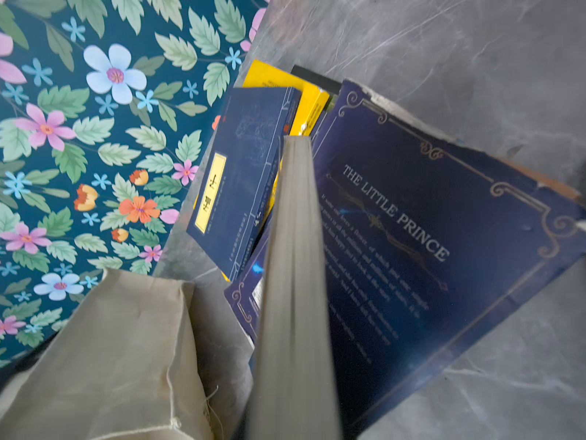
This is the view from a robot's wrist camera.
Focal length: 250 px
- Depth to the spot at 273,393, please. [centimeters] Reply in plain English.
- Along the camera's viewing axis, the spot at 273,393 is 5.2 centimeters out.
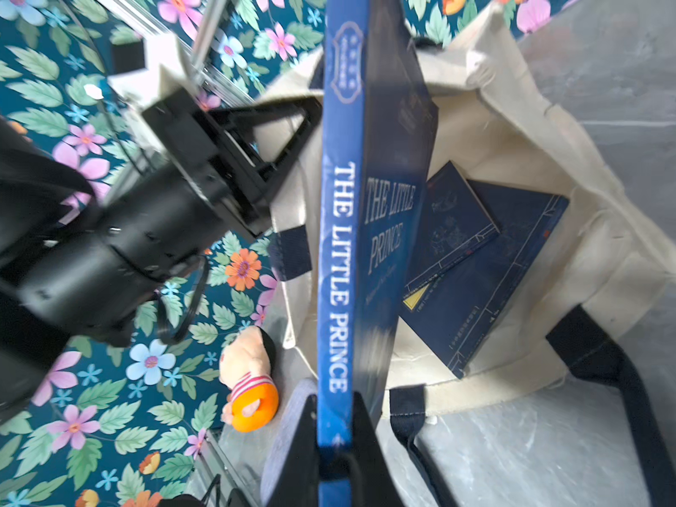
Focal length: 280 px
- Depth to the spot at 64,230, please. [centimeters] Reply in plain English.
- Along the camera's viewing axis, the spot at 64,230 is 15.2 centimeters out.
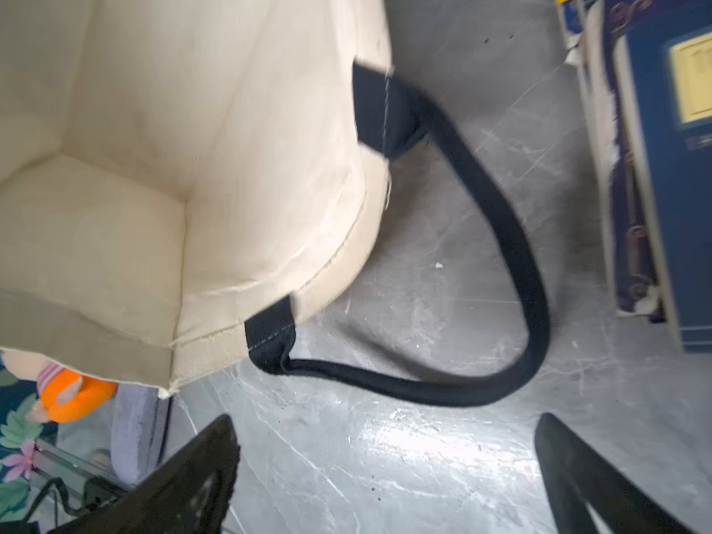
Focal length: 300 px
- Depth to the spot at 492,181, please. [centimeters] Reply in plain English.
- Along the camera's viewing axis, the spot at 492,181 is 21.3 centimeters out.
